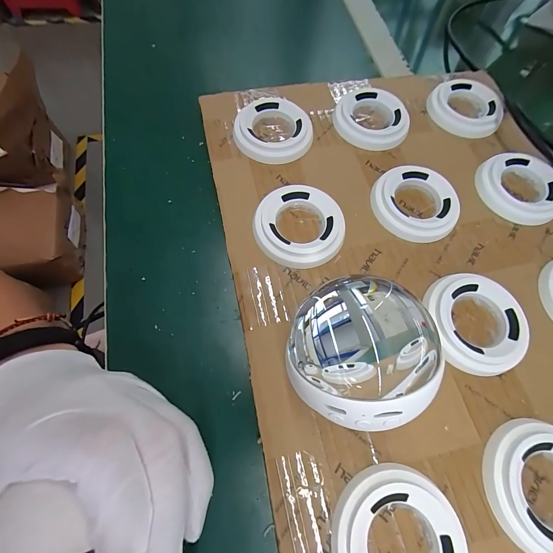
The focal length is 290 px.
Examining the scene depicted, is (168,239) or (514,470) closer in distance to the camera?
(514,470)

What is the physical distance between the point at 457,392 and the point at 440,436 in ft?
0.101

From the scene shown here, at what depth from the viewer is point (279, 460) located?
0.566 feet

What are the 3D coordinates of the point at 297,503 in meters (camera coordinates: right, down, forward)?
(0.012, 0.130, 0.165)

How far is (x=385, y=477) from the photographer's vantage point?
0.542ft

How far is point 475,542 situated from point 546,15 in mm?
628

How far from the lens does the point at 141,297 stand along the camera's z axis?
0.213 m

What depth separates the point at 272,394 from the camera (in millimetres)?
186

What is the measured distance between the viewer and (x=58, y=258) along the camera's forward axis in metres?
0.832

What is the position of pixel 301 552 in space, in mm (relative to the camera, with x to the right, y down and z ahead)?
(14, 151, 156)

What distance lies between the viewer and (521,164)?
0.856 feet

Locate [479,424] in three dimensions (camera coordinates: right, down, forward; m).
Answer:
(0.132, 0.097, 0.187)

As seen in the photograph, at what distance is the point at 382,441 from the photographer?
0.180 m

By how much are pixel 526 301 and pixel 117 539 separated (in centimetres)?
28.3

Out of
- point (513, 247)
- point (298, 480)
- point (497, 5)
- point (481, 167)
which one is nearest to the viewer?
point (298, 480)

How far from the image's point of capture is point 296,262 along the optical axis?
21.6cm

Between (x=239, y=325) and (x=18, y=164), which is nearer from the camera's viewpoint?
(x=239, y=325)

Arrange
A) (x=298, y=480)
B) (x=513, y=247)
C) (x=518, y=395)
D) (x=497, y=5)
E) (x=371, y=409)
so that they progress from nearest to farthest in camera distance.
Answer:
(x=371, y=409) < (x=298, y=480) < (x=518, y=395) < (x=513, y=247) < (x=497, y=5)

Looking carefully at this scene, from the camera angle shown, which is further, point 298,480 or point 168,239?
point 168,239

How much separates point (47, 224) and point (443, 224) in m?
1.021

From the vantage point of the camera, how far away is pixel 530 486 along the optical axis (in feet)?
0.573

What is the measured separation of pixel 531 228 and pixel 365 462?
0.236 metres

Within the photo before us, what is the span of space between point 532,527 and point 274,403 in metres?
0.157
